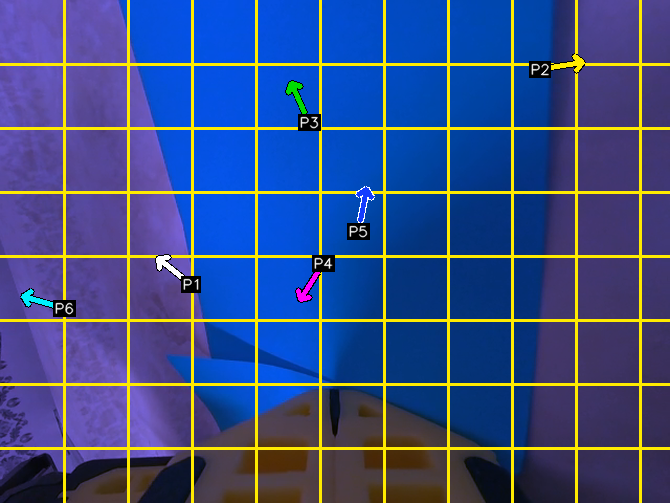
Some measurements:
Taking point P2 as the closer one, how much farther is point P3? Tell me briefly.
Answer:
3.3 cm behind.
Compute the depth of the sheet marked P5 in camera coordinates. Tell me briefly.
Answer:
Estimated at 7.3 cm.
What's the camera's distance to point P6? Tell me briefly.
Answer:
Roughly 51.6 cm.
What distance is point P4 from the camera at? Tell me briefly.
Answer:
Around 9.6 cm.
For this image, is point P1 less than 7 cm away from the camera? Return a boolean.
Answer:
false
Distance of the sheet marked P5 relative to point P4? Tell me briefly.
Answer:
Close to 3.4 cm.
